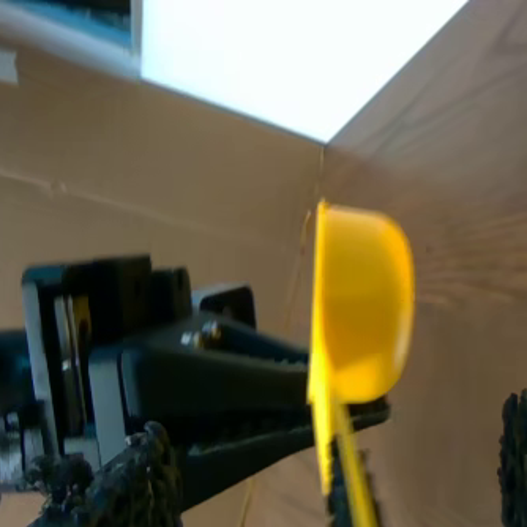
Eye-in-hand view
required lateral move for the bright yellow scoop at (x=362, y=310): Right
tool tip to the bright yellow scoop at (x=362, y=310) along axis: 0.05 m
